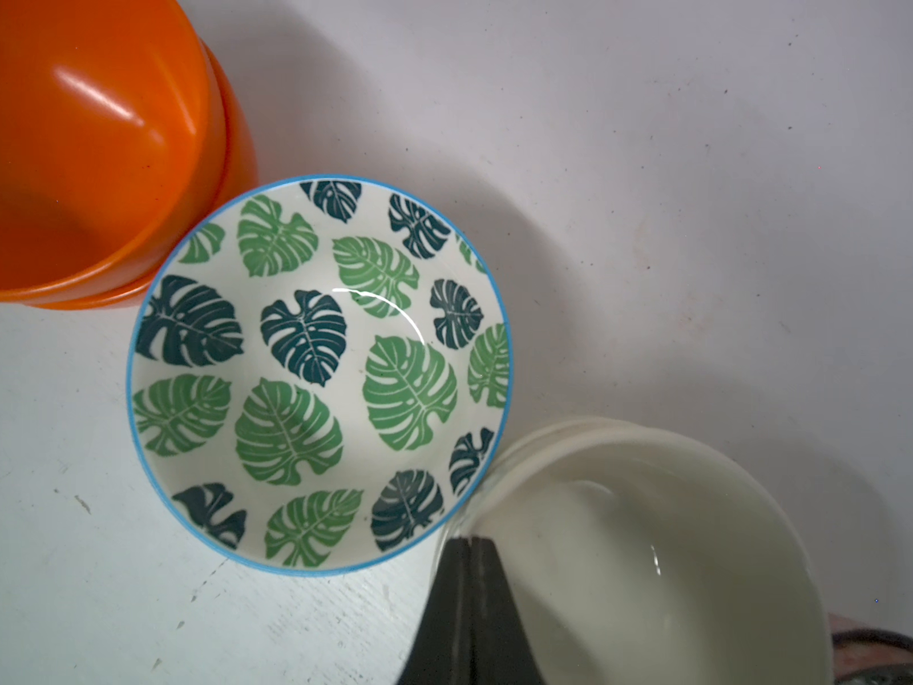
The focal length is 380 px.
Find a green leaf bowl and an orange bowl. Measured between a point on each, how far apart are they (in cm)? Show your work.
Green leaf bowl: pixel (319, 355), depth ≈ 16.9 cm
Orange bowl: pixel (68, 122), depth ≈ 15.8 cm
Gap in the image plane ≈ 13.4 cm
Depth gap = 16.9 − 15.8 = 1.1 cm
Total distance = √(gap in the image plane² + depth gap²) = √(13.4² + 1.1²) = 13.4 cm
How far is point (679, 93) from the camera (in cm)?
21.0
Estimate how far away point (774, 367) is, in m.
0.202
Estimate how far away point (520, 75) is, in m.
0.205
